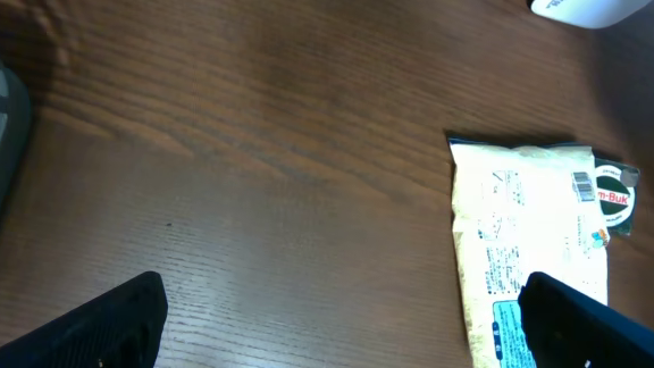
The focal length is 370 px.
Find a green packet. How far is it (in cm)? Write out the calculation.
Position in the image: (618, 176)
Opposite edges: (610, 231), (618, 162)
Apparent size = √((618 − 610)² + (231 − 162)²) = 69 px
True size ≈ 6.3 cm
Distance = focal length × true size ÷ apparent size = 370 × 6.3 ÷ 69 = 33.8 cm
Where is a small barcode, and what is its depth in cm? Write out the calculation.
Position in the image: (583, 182)
Opposite edges: (579, 172), (587, 201)
Apparent size = √((587 − 579)² + (201 − 172)²) = 30 px
True size ≈ 2.4 cm
Distance = focal length × true size ÷ apparent size = 370 × 2.4 ÷ 30 = 29.6 cm
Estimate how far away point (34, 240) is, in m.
0.261
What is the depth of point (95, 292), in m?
0.269
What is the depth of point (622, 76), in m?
0.365
